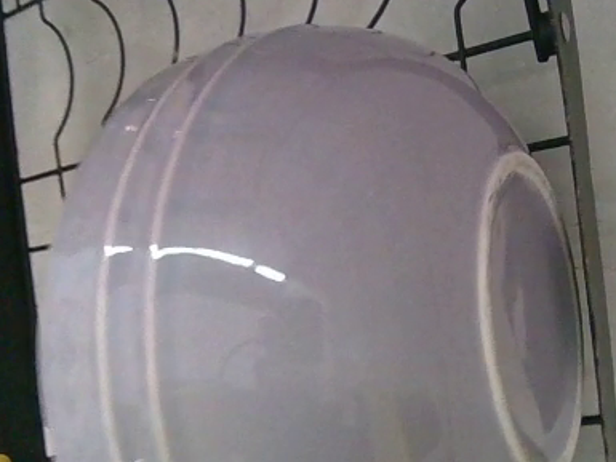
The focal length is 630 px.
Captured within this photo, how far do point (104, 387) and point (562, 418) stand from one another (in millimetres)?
97

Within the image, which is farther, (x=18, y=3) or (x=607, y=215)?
(x=18, y=3)

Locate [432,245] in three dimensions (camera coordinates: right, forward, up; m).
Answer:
(0.022, 0.110, -0.003)

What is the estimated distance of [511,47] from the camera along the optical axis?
0.228m

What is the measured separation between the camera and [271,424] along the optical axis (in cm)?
9.8

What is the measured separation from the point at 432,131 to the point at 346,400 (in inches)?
2.11

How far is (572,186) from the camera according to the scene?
218 millimetres

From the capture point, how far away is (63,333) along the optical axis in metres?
0.107

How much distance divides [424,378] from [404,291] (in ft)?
0.049

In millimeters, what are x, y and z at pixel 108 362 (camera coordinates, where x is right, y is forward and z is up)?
(-32, 100, -21)

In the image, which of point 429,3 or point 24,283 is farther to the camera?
point 24,283

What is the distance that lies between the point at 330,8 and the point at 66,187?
18.3cm

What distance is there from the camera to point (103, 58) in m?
0.338

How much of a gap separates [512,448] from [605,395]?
0.112m

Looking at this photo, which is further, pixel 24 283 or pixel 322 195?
pixel 24 283

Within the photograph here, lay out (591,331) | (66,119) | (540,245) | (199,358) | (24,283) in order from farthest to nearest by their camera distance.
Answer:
(66,119) → (24,283) → (591,331) → (540,245) → (199,358)

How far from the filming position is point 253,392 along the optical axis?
9.7cm

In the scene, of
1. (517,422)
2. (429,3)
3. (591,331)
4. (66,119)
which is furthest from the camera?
(66,119)

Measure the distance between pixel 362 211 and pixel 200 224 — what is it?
27 millimetres

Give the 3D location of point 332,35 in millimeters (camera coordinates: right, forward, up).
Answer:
(5, 132, 41)

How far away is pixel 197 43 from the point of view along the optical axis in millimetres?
304

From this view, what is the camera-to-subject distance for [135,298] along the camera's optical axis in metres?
0.100

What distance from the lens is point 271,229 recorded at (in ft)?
0.332
